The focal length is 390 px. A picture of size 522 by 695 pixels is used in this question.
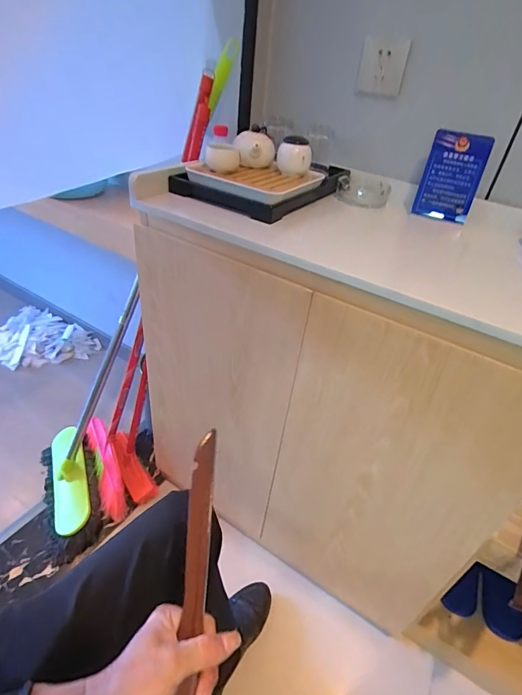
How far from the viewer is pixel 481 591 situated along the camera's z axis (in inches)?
35.57

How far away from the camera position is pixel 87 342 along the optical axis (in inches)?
62.40

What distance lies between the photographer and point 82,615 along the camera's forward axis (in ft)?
1.35

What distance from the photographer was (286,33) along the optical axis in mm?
815

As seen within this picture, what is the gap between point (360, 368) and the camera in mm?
569

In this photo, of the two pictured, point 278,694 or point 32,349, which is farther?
point 32,349

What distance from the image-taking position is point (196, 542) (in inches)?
14.91

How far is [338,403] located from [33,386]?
137.8cm

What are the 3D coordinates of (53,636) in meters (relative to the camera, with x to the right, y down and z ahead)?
(-0.213, 0.296, 0.394)

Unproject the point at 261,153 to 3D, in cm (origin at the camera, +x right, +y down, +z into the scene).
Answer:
(0.2, -37.2, 73.8)

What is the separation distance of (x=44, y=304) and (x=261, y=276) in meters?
1.51

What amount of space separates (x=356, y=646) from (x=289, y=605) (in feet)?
0.54

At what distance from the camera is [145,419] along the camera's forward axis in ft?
4.13

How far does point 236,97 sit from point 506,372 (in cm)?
76.2

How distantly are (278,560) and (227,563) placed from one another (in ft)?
0.49

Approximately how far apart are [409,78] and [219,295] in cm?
56.6

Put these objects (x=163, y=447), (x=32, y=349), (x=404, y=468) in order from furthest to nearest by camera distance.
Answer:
(x=32, y=349), (x=163, y=447), (x=404, y=468)

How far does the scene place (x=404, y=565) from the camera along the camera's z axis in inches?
28.50

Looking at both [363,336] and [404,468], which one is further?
[404,468]

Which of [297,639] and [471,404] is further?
[297,639]

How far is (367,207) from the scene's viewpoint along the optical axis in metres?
0.77

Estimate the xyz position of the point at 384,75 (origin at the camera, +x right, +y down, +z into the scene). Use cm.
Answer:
(23.8, -52.2, 73.9)

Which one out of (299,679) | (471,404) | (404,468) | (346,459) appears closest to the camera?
(471,404)
